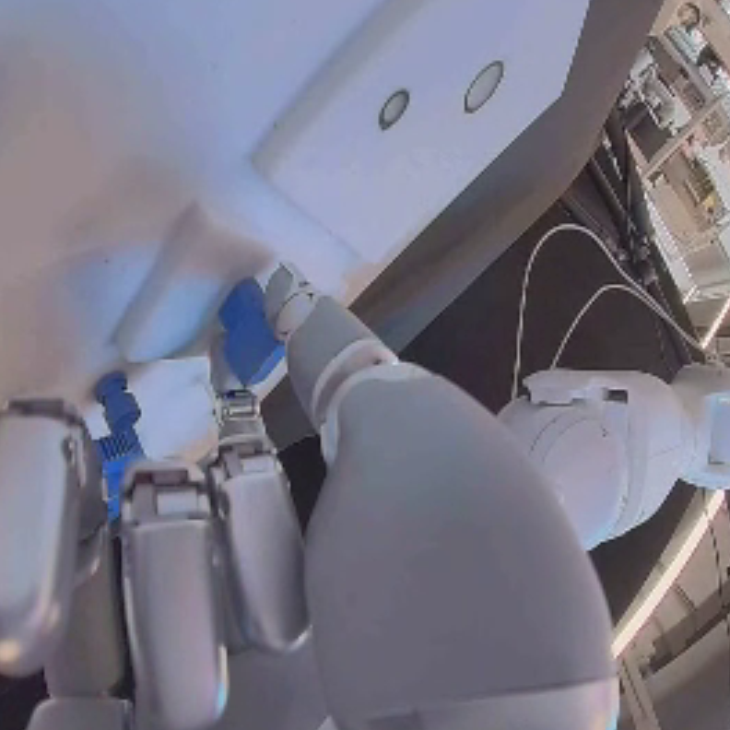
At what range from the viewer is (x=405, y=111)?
0.121 m

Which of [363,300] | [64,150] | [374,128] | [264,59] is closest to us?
[64,150]

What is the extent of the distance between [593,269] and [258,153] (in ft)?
2.380

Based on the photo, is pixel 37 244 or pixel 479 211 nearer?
pixel 37 244

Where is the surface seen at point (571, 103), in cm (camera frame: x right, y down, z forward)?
(16.8, -17.2, 25.6)

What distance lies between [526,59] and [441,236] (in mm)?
151

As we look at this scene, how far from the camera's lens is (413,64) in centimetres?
10.4

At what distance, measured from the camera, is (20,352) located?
78 mm

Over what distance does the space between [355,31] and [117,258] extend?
0.082 meters

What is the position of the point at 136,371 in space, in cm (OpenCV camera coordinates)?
(-9.3, 0.1, 13.5)

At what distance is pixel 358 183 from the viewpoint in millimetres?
139

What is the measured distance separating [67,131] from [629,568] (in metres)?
1.545

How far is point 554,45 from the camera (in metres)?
0.152

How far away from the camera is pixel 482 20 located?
10.4 cm

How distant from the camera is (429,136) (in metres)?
0.146

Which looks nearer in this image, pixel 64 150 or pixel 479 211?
pixel 64 150

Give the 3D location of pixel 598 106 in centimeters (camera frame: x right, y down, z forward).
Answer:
(24.0, -21.5, 31.4)

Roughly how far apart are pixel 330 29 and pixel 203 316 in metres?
0.091

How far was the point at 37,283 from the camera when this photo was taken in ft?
0.231

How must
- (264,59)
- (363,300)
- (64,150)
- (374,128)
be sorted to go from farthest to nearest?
1. (363,300)
2. (374,128)
3. (264,59)
4. (64,150)

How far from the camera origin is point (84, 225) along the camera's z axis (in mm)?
73

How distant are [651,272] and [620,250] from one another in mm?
64
